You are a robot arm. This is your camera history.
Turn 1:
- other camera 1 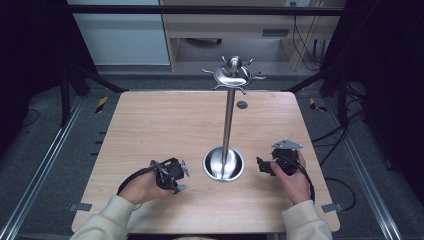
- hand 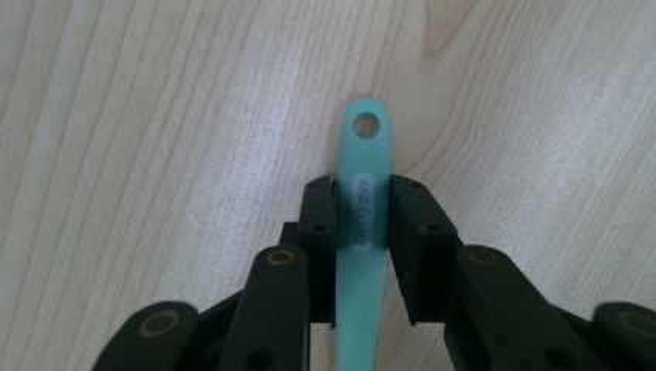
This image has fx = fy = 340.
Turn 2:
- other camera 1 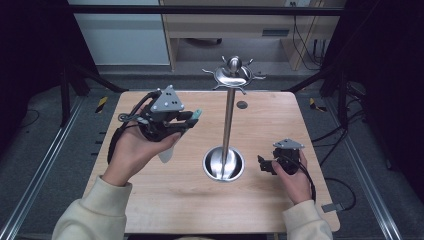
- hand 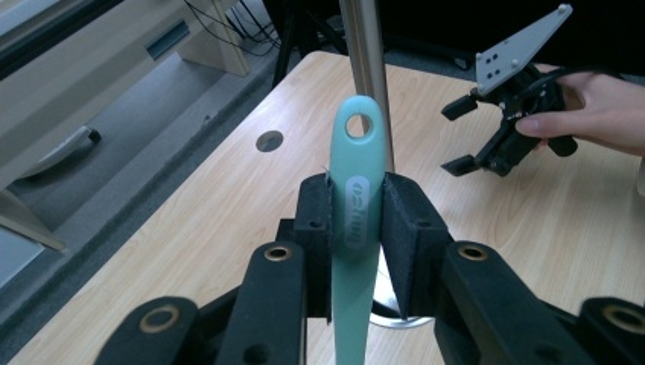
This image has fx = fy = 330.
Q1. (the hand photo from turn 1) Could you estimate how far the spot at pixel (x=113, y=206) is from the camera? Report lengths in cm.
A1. 11.2cm

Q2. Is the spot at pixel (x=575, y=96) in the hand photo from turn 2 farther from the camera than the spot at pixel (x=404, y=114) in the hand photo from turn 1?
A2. yes

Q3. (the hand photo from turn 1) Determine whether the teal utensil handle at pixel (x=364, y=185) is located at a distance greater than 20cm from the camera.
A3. no

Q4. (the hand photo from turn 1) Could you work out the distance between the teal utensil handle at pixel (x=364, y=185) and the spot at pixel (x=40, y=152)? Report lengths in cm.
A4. 10.7cm

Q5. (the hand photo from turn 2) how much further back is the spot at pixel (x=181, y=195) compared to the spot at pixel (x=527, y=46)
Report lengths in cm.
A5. 24.0cm

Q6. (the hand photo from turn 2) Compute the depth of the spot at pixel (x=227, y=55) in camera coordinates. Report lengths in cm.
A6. 177.9cm

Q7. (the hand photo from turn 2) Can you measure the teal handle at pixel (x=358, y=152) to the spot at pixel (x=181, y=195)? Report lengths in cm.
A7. 50.7cm

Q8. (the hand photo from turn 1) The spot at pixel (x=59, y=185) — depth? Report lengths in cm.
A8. 11.2cm

